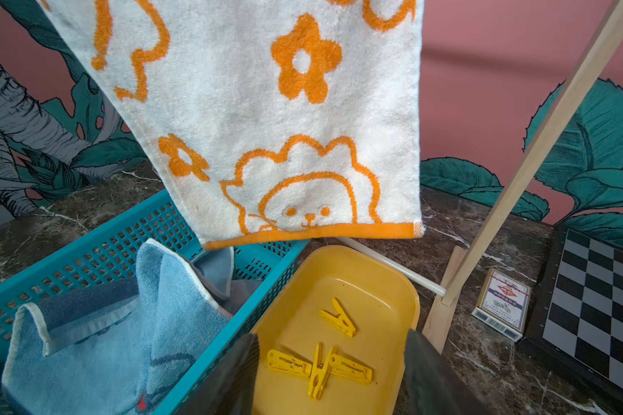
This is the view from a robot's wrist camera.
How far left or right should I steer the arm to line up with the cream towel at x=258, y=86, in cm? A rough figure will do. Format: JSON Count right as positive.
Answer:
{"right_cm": -6}
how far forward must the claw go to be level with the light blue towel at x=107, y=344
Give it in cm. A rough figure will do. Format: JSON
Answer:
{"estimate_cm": 13}
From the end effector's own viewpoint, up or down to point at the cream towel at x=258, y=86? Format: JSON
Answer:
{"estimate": "up"}
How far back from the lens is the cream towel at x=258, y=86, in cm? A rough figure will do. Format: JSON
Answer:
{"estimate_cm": 20}
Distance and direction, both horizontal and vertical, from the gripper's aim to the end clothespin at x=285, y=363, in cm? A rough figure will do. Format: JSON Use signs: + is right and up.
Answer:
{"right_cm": -5, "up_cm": -20}
